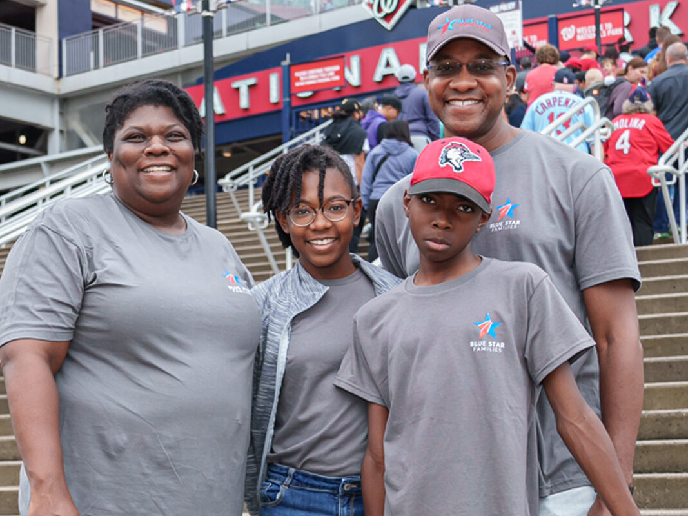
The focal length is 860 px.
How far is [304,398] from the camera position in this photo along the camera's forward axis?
8.35 ft

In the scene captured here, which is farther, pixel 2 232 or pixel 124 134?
pixel 2 232

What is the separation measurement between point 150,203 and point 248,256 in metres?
7.47

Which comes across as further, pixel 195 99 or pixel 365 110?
pixel 195 99

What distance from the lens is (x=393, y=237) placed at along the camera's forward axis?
268 cm

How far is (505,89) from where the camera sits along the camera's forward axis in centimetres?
243

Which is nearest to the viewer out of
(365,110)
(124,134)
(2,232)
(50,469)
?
(50,469)

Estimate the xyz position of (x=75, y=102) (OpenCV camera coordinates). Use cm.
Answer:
(-729, -422, 2347)

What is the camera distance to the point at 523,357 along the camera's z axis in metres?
2.14

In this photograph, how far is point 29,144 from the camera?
81.3 feet

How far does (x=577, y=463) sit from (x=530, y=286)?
0.46 metres

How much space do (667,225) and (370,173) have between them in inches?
113

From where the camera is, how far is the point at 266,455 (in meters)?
2.58

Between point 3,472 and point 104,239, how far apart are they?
143 inches

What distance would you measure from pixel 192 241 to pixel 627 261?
49.2 inches

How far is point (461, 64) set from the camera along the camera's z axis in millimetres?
2378

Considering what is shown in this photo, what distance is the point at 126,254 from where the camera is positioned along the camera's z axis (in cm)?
236

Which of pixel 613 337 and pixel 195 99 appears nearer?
pixel 613 337

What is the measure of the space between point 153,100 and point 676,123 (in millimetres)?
6791

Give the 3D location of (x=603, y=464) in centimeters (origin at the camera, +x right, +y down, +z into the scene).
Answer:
(61, 49, 202)

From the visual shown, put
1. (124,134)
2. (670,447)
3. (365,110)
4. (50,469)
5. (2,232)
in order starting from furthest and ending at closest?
1. (365,110)
2. (2,232)
3. (670,447)
4. (124,134)
5. (50,469)

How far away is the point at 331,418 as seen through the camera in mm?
2489

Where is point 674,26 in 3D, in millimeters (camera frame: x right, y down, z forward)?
(5804, -4075, 15067)
